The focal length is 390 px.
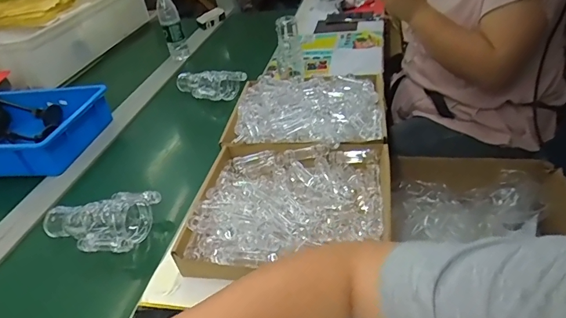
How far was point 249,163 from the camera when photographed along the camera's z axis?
0.751 m

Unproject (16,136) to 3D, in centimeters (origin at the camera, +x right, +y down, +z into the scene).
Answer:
(-72.0, -6.2, 106.3)

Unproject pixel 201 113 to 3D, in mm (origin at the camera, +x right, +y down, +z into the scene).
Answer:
(-229, -128, 1108)

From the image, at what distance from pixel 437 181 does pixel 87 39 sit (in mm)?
1281

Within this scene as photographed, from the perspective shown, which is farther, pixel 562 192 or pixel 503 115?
pixel 503 115

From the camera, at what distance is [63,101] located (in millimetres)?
1063

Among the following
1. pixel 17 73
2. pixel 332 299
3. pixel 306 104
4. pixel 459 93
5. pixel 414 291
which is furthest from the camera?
pixel 17 73

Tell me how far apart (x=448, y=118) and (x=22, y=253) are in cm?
91.5

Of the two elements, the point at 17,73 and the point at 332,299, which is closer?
the point at 332,299

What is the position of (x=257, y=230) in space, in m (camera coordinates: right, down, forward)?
(-0.036, 0.098, 0.545)

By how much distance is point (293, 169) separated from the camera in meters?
0.704

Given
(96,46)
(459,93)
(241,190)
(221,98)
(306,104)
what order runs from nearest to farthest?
(241,190) < (306,104) < (459,93) < (221,98) < (96,46)

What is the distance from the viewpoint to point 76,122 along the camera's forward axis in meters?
0.910

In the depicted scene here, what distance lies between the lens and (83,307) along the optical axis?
682 millimetres

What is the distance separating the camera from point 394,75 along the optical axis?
1294 mm

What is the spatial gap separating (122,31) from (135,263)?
1260mm

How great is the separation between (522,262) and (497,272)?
1.7 cm

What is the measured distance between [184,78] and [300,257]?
86.8 cm

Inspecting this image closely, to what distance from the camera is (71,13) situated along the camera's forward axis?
136.7cm

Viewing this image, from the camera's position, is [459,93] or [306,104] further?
[459,93]

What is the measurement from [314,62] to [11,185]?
34.24 inches

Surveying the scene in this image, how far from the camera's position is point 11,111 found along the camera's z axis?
1.086 metres

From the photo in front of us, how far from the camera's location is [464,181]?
847 millimetres
